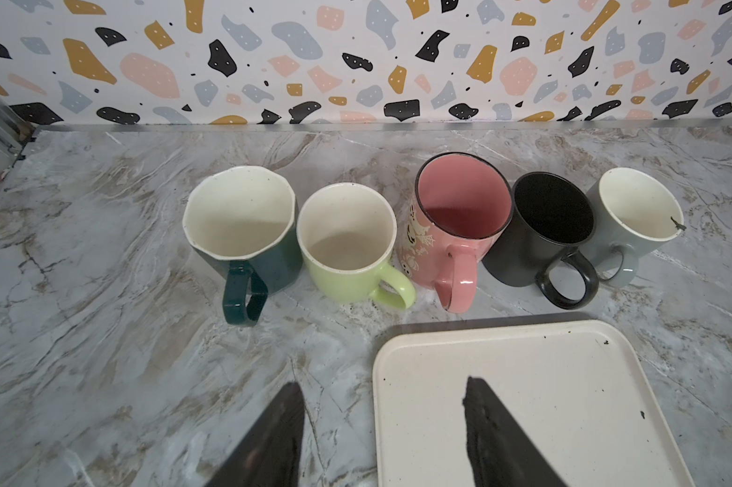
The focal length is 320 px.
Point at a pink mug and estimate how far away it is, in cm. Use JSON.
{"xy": [459, 209], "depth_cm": 33.6}
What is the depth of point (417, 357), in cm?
31.1
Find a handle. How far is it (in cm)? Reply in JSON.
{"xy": [575, 259], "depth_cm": 29.6}
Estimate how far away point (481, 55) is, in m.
0.440
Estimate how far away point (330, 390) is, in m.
0.293
